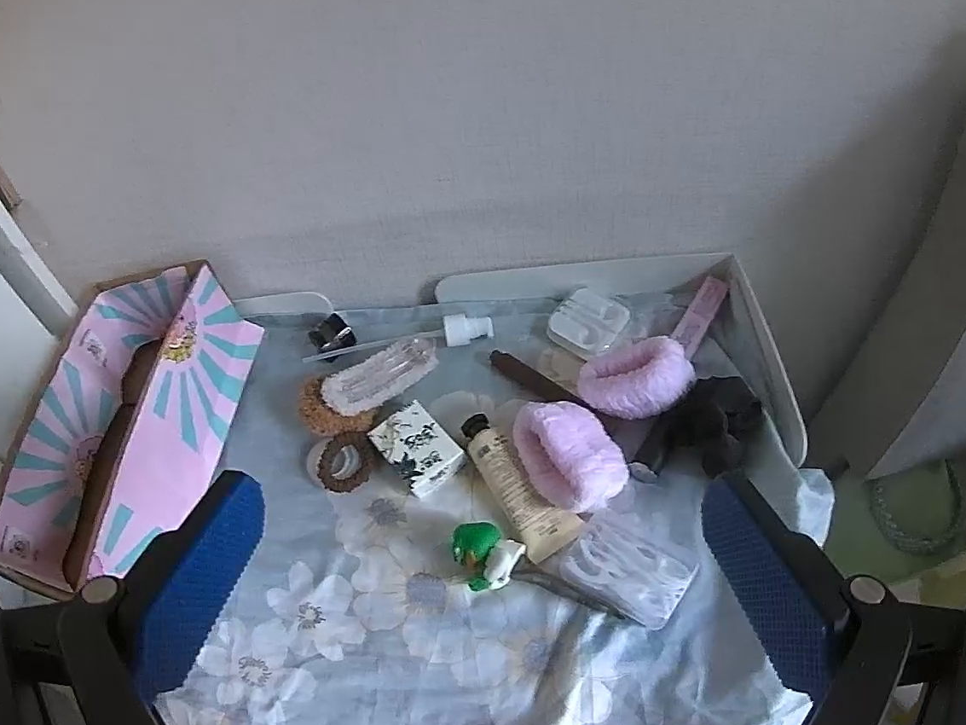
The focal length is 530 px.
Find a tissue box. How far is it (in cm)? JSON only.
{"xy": [412, 440], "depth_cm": 35.8}
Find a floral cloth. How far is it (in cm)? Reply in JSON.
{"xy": [350, 675], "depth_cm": 26.1}
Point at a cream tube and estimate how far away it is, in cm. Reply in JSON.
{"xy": [545, 529], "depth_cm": 31.1}
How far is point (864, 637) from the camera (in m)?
0.050
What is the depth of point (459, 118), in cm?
33.7
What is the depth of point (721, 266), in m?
0.409
